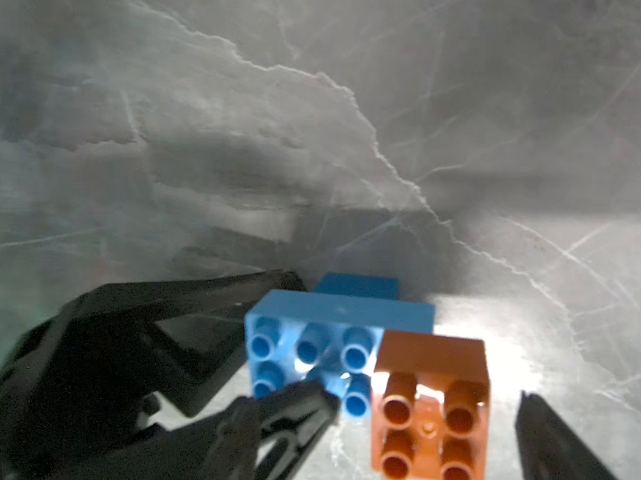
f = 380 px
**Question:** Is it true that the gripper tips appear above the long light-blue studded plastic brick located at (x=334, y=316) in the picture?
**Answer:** No.

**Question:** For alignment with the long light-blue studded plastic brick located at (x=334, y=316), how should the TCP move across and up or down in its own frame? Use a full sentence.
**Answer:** The horizontal and vertical correction to target the long light-blue studded plastic brick located at (x=334, y=316) is 0.6 inches left and 0.0 inches up.

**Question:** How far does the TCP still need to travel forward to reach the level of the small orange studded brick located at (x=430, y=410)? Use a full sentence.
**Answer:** Measured along the approach axis, the fingertips are short of the small orange studded brick located at (x=430, y=410) by 0.2 inches.

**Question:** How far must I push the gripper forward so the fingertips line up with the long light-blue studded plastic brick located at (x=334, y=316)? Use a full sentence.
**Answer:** In the pointing direction, the distance still to close between the jaws and the long light-blue studded plastic brick located at (x=334, y=316) is 1.3 inches.

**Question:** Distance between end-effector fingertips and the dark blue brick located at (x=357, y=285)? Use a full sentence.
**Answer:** The distance from the fingertips to the dark blue brick located at (x=357, y=285) is 2.5 inches.

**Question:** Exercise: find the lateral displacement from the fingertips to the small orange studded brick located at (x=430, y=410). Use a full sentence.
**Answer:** In the left-right direction, the small orange studded brick located at (x=430, y=410) is displaced from the claw by 0.5 inches right.

